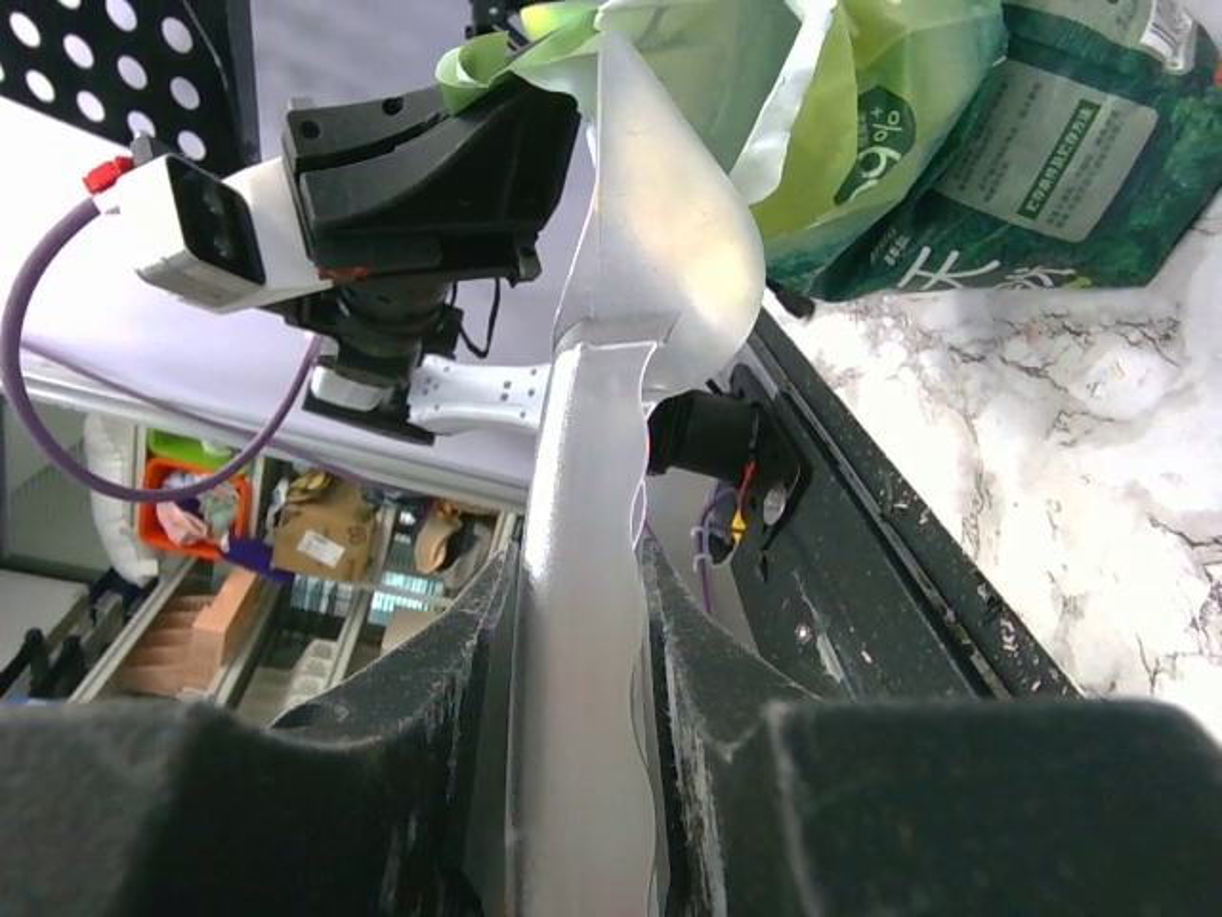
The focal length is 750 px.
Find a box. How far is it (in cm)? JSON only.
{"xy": [325, 535], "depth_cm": 241.8}
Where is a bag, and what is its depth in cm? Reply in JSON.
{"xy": [1079, 163], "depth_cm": 24.6}
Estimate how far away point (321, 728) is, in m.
0.066
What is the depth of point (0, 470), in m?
2.736
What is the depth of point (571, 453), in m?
0.141
